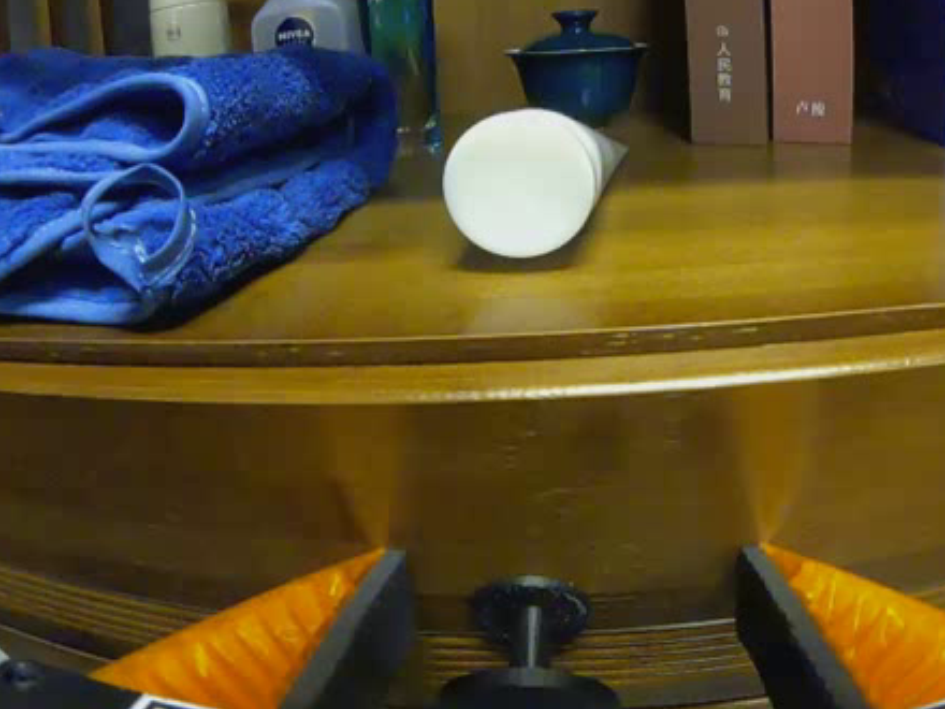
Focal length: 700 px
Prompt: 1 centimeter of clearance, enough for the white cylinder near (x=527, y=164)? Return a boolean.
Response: false

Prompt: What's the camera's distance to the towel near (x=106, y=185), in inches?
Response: 4.9 inches

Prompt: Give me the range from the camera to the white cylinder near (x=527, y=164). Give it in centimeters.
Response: 15.6 centimeters

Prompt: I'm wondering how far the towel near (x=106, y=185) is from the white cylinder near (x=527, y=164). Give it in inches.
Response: 3.7 inches

